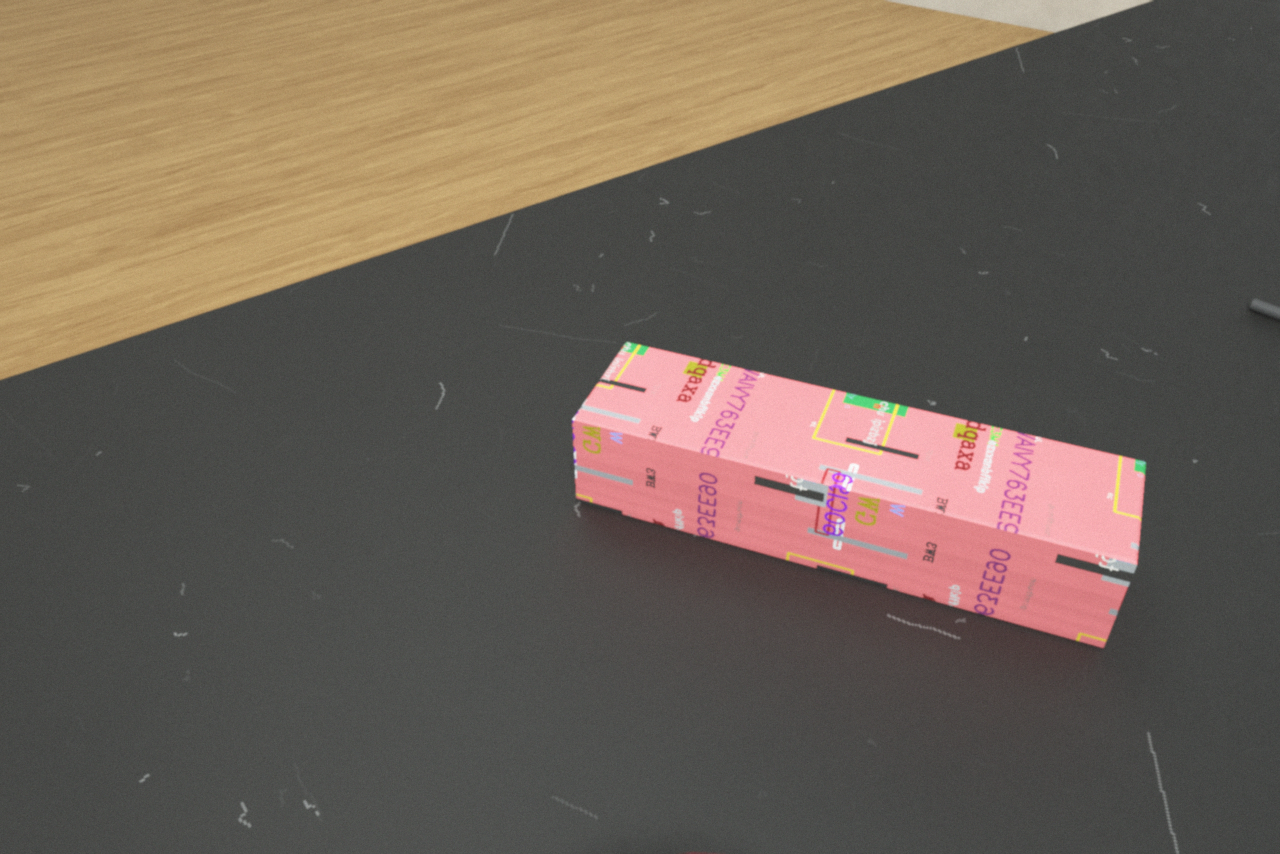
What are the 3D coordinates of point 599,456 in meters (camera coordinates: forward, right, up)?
(0.360, -0.013, -0.009)

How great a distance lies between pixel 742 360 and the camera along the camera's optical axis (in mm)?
439

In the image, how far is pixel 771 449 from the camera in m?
0.343

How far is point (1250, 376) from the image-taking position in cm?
43.0

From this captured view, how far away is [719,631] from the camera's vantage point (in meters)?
0.336

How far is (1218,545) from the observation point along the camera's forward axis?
362 mm

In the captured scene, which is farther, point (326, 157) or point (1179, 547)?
point (326, 157)

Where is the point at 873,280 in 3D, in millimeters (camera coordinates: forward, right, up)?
(482, 99, 62)

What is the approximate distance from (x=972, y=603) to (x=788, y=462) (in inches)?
2.73

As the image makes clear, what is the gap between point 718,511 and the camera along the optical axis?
1.165 ft

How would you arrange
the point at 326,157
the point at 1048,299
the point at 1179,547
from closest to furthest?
the point at 1179,547 → the point at 1048,299 → the point at 326,157

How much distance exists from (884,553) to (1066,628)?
0.056 m

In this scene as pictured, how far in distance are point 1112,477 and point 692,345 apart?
0.170 metres

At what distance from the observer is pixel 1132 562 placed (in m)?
0.308

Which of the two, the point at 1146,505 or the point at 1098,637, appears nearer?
the point at 1098,637

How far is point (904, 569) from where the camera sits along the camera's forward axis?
0.340 m

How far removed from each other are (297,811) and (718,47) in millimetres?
2904
